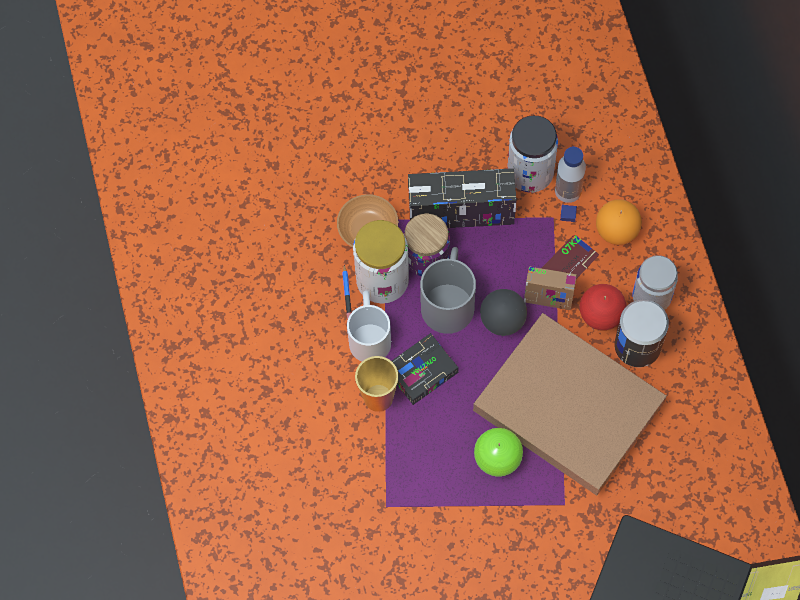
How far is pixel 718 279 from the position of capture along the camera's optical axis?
371.7 cm

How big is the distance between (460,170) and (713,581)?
0.783m

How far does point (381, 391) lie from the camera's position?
9.846 feet

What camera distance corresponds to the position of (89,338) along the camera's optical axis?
376.0 cm

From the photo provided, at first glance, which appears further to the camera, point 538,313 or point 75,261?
point 75,261

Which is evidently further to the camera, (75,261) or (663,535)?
(75,261)

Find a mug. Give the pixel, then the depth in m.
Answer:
(369, 331), 3.038 m

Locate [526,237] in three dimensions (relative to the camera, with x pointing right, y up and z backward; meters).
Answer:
(0.204, 0.101, -3.098)

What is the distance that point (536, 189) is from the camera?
3115 millimetres

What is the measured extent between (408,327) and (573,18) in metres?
0.625

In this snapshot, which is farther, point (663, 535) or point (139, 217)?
point (139, 217)

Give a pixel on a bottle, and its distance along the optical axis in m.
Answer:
[570, 175], 3.032 m

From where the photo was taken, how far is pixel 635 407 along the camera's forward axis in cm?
295.1

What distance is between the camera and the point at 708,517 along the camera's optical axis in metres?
2.924

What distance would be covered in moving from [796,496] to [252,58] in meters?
1.280

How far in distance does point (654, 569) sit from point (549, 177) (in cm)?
65.6

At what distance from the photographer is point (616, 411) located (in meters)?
2.949

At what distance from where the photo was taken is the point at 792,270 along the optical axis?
320.3cm

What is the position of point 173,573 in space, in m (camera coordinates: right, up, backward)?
(-0.423, -0.511, -3.583)
